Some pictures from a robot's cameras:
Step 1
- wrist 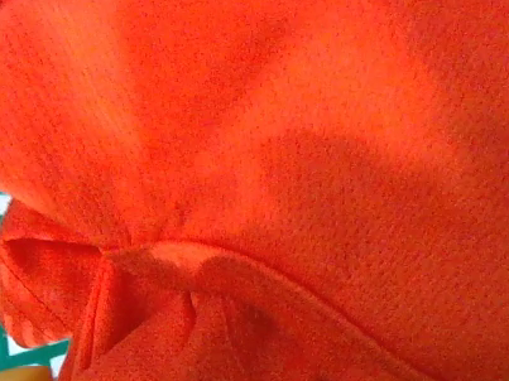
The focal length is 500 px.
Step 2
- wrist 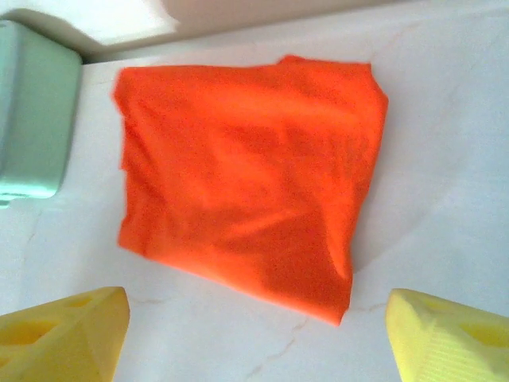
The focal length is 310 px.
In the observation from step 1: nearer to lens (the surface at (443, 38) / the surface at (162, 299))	The surface at (443, 38)
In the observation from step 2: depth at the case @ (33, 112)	39.7 cm
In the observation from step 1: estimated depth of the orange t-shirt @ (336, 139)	7.4 cm
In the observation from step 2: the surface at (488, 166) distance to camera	21.0 cm
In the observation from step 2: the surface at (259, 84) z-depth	25.4 cm
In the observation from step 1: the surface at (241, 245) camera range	7.8 cm
